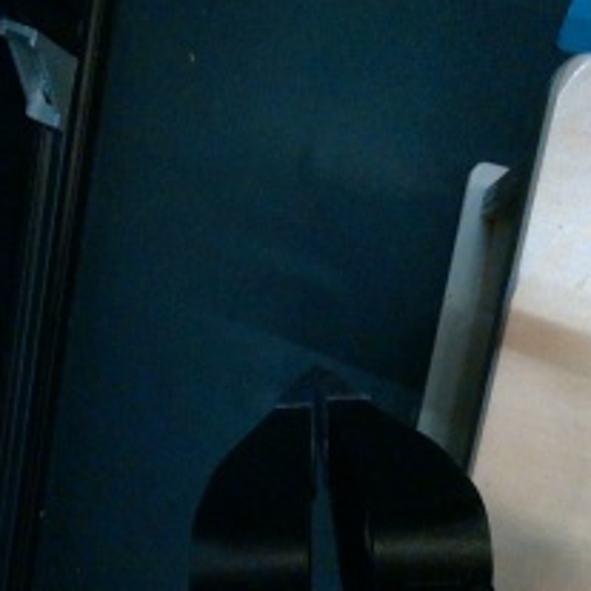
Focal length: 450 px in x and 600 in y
Let me know the depth of the surface at column 35, row 486. -> The depth of the surface at column 35, row 486 is 25.9 cm.
Let me know the depth of the surface at column 164, row 12. -> The depth of the surface at column 164, row 12 is 25.2 cm.
Let me know the depth of the surface at column 381, row 12. -> The depth of the surface at column 381, row 12 is 23.2 cm.
Let me know the depth of the surface at column 518, row 115. -> The depth of the surface at column 518, row 115 is 22.0 cm.
Let me know the depth of the surface at column 543, row 349. -> The depth of the surface at column 543, row 349 is 11.2 cm.
